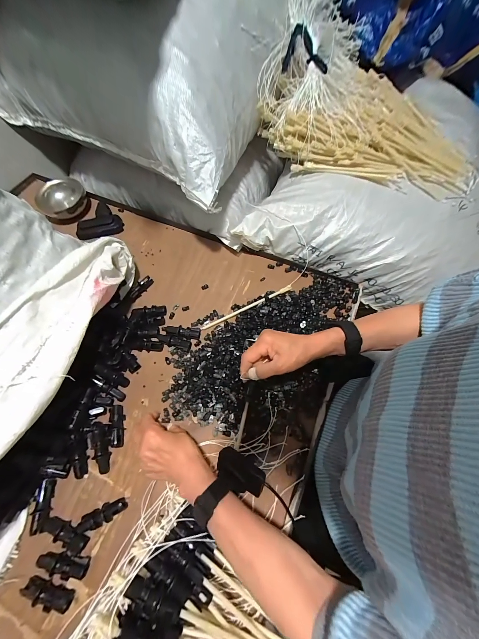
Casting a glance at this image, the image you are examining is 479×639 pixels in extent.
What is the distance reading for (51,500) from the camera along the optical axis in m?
0.38

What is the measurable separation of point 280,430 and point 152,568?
234mm

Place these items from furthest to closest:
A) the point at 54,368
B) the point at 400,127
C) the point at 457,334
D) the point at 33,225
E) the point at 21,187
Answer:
the point at 21,187 → the point at 400,127 → the point at 33,225 → the point at 54,368 → the point at 457,334

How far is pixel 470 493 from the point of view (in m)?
0.15

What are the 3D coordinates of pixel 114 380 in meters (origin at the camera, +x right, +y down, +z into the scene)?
(-0.225, 0.110, 0.440)

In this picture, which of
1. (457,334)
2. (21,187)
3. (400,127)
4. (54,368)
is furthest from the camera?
(21,187)

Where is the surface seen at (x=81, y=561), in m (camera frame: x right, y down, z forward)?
(-0.219, 0.335, 0.337)

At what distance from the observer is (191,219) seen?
1.886 feet

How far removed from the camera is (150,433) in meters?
0.34

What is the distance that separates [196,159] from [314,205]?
248 mm

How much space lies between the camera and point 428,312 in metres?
0.34

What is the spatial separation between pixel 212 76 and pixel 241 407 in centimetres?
53.7

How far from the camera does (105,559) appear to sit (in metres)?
0.35

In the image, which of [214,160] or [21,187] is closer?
[214,160]

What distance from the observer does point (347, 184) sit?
1.691ft

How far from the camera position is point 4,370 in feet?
0.99

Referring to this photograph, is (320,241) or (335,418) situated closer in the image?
(335,418)

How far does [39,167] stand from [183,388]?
0.75 metres

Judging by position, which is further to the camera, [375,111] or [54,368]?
[375,111]

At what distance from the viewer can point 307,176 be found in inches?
21.59

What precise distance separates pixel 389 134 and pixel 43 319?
2.388 ft

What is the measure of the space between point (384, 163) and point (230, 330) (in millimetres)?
476

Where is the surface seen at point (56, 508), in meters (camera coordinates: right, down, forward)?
(-0.281, 0.291, 0.373)
